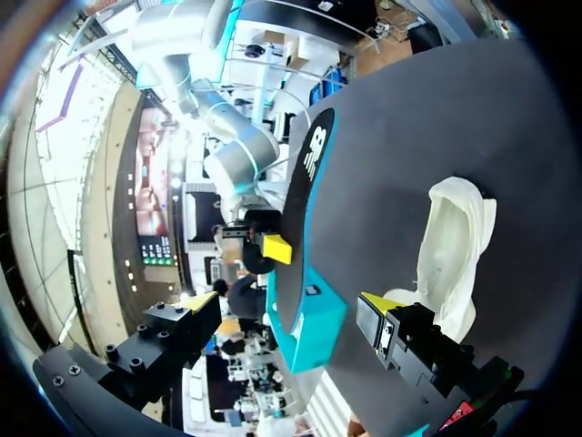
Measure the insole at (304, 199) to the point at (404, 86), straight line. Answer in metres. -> approximately 0.370 m
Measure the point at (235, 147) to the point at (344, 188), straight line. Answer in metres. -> approximately 0.312 m
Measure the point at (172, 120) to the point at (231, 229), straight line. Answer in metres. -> approximately 6.815 m
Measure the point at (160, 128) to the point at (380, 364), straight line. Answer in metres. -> approximately 7.172 m
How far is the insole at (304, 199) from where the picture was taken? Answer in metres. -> approximately 0.177 m
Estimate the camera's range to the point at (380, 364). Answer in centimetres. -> approximately 33.2 cm
